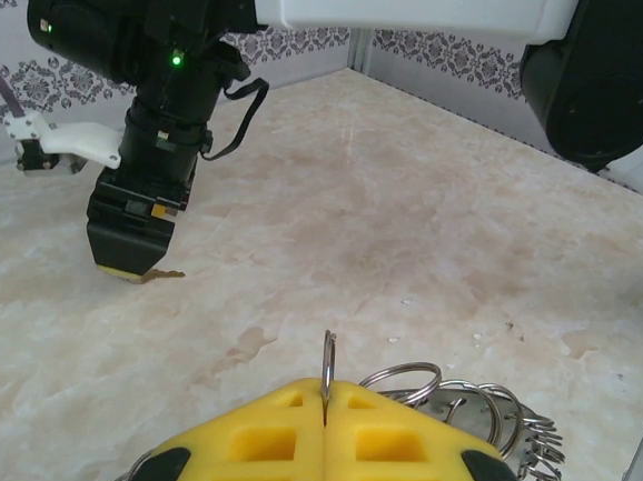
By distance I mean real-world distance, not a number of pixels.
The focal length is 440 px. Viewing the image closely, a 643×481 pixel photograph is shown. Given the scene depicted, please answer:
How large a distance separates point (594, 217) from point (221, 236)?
0.486m

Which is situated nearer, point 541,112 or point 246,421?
point 246,421

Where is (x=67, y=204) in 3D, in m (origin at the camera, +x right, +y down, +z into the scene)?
(-0.297, -0.042, 0.509)

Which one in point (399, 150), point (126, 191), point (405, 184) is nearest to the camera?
point (126, 191)

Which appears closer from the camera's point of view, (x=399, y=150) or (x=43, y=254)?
(x=43, y=254)

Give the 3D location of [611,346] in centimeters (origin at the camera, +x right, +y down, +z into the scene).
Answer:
(27.8, 10.1, 41.4)

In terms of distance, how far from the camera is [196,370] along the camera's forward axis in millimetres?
359

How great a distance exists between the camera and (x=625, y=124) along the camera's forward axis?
24.9cm

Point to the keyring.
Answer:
(496, 416)

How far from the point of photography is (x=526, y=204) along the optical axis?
0.589 metres

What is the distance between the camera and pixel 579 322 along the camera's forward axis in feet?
1.425

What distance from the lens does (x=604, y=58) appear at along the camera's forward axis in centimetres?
23.0

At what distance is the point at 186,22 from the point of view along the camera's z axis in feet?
0.841

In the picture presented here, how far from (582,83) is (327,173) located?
393mm

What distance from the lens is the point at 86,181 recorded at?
547mm

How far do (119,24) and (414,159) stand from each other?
1.525 ft

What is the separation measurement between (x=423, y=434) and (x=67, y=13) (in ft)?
1.076

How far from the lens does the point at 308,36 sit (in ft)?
2.858
